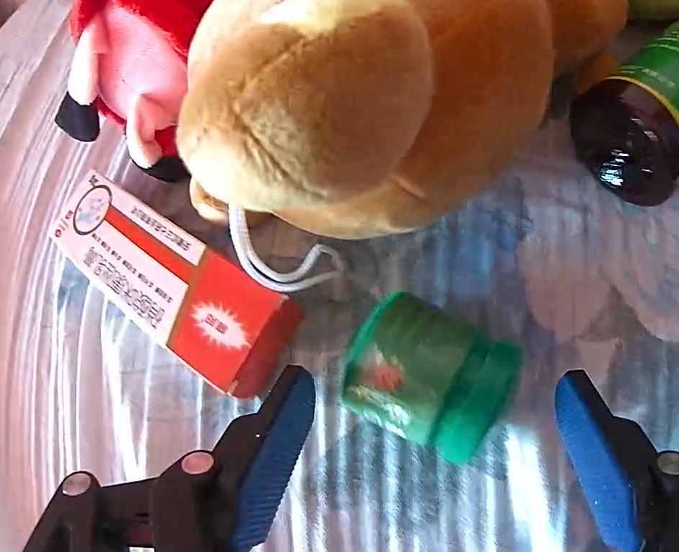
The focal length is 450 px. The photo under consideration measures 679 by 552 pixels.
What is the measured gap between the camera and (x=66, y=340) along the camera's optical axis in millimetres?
237

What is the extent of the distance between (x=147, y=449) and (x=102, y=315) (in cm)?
8.3

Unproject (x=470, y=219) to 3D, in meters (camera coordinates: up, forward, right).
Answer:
(0.026, 0.201, 0.061)

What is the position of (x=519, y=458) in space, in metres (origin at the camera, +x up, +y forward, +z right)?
(-0.077, 0.161, 0.071)

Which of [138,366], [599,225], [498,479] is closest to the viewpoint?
[498,479]

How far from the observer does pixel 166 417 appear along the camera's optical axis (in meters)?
0.21

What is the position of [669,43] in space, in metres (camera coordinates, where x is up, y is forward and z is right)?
(0.120, 0.155, 0.162)

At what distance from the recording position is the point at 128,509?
0.08 meters

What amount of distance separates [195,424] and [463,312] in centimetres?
13.9

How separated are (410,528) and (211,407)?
10.6 centimetres

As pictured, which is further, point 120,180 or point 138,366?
point 120,180

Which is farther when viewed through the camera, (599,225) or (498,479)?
(599,225)

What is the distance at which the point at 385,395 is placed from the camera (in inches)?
5.72

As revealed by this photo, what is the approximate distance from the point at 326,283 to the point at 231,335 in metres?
0.05

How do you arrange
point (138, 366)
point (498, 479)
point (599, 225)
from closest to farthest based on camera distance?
1. point (498, 479)
2. point (599, 225)
3. point (138, 366)

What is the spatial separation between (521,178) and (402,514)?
0.546ft

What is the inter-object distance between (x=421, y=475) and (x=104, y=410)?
0.17 metres

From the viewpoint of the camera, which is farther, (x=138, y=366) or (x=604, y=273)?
(x=138, y=366)

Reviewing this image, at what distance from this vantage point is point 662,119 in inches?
5.63

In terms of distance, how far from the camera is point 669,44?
0.15m

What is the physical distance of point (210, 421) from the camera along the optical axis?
0.652 feet

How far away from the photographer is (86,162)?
0.29 m

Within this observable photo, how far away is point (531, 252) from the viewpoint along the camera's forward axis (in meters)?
0.19
